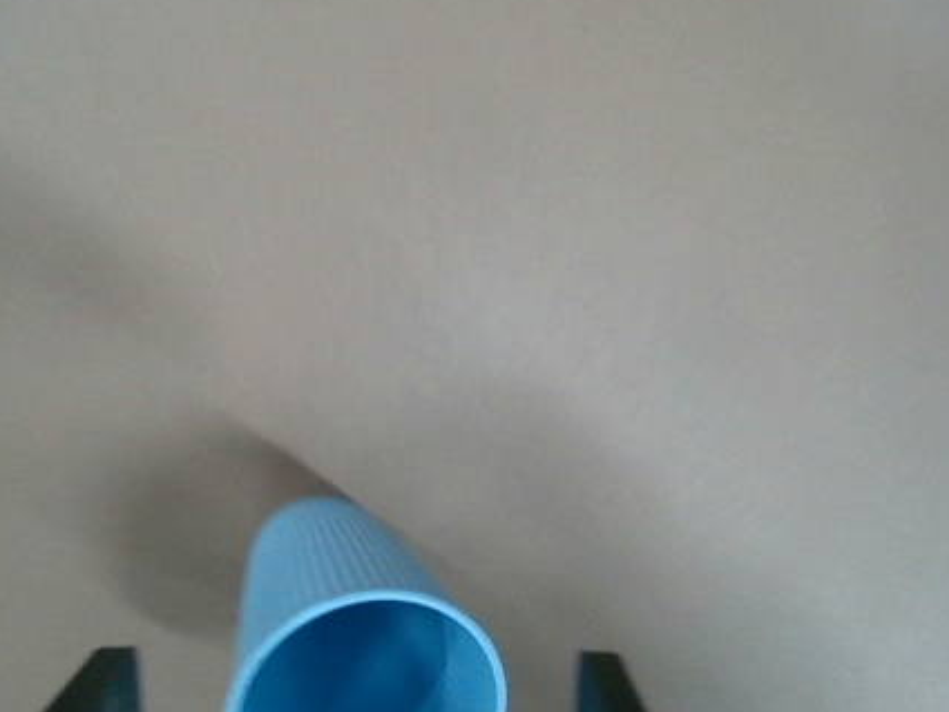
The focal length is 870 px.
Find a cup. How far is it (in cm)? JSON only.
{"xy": [367, 701], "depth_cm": 27.8}
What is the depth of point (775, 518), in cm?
37.1
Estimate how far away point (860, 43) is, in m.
0.328
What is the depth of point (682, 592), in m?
0.369
